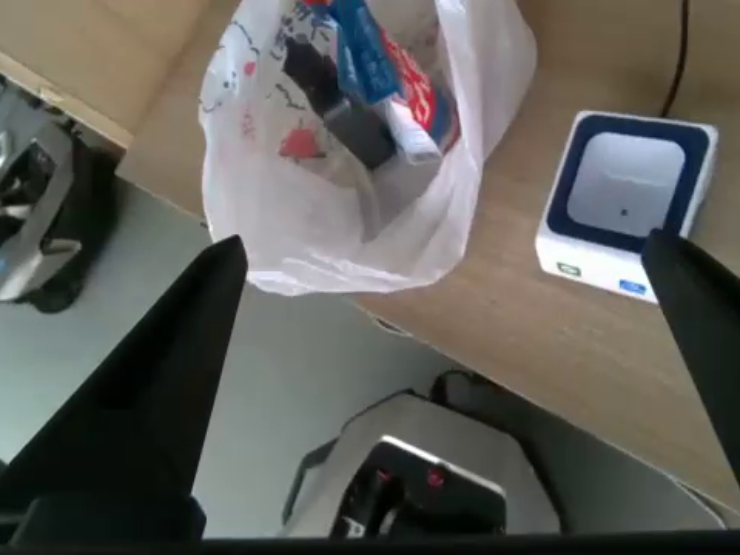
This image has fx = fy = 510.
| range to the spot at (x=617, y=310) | 36.0 cm |
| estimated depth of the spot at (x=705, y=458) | 30.9 cm |
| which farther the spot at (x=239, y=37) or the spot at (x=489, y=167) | The spot at (x=489, y=167) |
